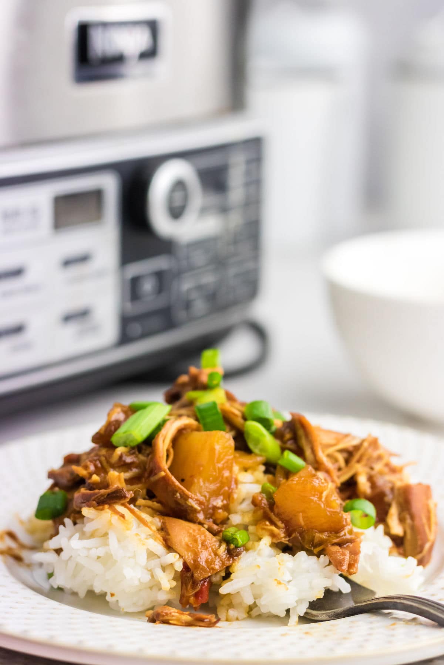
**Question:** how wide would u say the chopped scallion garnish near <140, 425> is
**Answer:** approx. 0.5 inches

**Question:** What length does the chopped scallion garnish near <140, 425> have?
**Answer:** approx. 1.1 inches

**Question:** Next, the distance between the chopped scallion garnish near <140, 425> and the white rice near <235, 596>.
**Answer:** approx. 3.3 inches

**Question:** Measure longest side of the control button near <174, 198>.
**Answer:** approx. 1.8 inches

